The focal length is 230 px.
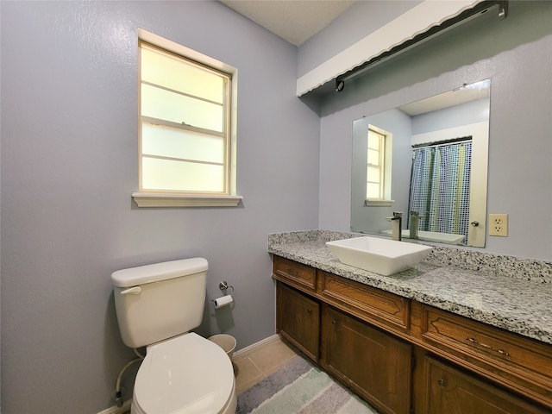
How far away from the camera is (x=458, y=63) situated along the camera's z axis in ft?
4.37

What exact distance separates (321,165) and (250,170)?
2.54 ft

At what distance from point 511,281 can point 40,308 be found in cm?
228

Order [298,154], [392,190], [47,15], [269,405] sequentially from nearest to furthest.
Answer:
[47,15] < [269,405] < [392,190] < [298,154]

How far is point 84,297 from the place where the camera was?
1.19m

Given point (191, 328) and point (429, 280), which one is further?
point (191, 328)

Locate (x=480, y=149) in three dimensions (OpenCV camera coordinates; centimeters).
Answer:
(114, -32, 127)

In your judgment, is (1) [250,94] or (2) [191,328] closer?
(2) [191,328]

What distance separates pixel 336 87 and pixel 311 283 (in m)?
1.56

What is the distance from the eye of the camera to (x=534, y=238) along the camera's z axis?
111 cm

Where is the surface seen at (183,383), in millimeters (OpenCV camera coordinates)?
(-375, 713, 923)

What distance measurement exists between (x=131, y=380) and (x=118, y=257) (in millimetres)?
747

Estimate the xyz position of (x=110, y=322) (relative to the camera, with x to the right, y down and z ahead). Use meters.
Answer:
(-0.92, 0.64, 1.27)

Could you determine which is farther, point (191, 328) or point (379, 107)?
point (379, 107)

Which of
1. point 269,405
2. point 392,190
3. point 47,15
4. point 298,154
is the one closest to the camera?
point 47,15

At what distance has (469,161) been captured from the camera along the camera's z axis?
4.32 feet

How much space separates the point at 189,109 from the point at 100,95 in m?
0.53

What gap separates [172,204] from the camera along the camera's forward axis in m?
1.42

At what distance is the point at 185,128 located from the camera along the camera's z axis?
5.17 ft

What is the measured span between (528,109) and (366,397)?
1.71m

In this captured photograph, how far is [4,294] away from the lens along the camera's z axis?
102 centimetres

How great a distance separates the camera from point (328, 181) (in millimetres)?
2137

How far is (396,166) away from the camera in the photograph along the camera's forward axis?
5.57 feet
